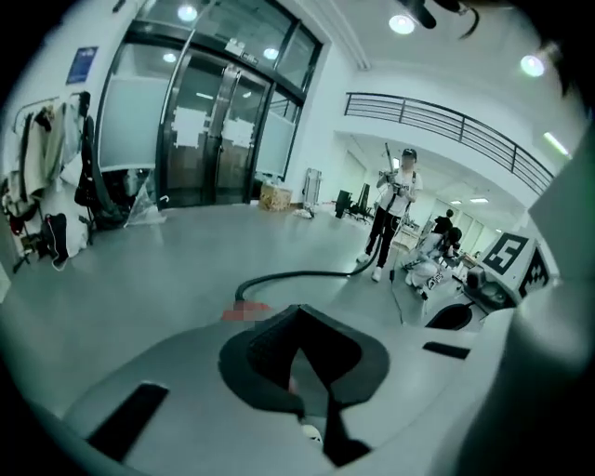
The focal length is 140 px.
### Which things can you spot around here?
I can see glass doors, hanging clothes, a cardboard box, a balcony railing, ceiling lights, a black hose or cable and a few people.

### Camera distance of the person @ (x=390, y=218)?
around 4.7 ft

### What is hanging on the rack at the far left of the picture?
Clothes

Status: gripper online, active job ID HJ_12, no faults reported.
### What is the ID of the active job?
The job ID is HJ_12.

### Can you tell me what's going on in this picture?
A wide fisheye view shows a bright indoor hall with a person in a cap standing and holding some equipment, while others are busy at the right near a balcony.

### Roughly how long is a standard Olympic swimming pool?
An Olympic swimming pool is 50 metres long.

